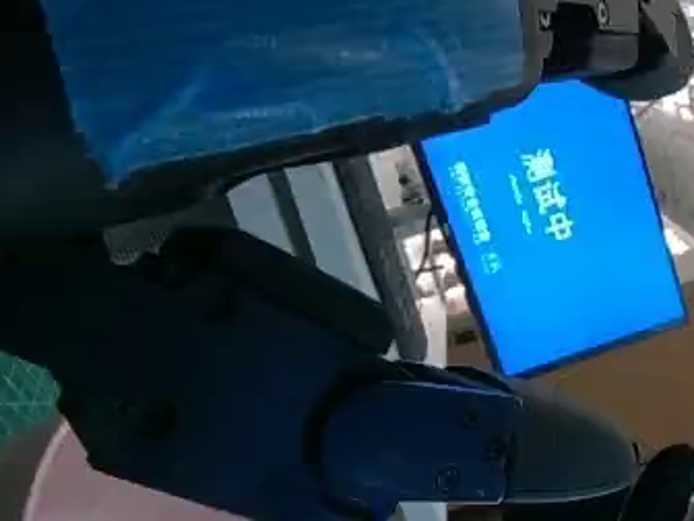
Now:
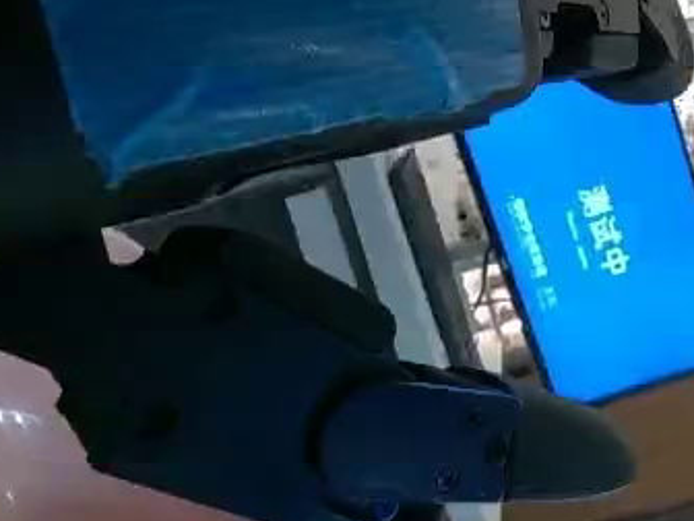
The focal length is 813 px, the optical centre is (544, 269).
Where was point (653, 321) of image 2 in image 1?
[599, 287]
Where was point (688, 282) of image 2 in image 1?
[633, 247]
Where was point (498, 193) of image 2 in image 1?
[441, 157]
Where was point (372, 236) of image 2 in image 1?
[308, 202]
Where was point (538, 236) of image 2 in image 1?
[481, 201]
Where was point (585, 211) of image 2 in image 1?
[529, 176]
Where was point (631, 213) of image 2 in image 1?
[575, 178]
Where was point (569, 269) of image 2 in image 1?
[512, 234]
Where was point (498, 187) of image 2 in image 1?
[440, 150]
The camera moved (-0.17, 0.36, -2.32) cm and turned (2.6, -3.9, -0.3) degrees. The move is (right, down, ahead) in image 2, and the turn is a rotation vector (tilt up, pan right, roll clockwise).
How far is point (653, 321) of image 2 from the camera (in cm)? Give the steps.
In image 1: (599, 287)
Lens distortion: small
With the camera's turn undone = (599, 287) rotated by (-2.6, 3.9, 0.3) degrees = (655, 325)
Shift in y = 325 - 321 = 4 px, too small to triangulate
Estimated depth ≈ 140.7 cm
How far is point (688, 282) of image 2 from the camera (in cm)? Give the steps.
In image 1: (633, 247)
Lens distortion: small
With the camera's turn undone = (633, 247) rotated by (-2.6, 3.9, 0.3) degrees = (690, 284)
Shift in x = 690 - 688 = 2 px, too small to triangulate
Estimated depth ≈ 141.6 cm
